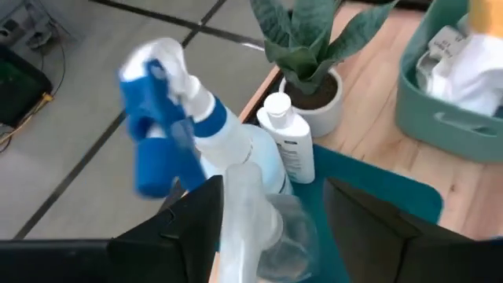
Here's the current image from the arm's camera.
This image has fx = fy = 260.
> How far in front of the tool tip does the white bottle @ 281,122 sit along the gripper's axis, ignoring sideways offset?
0.159 m
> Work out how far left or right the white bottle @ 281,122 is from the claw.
Right: 0.019 m
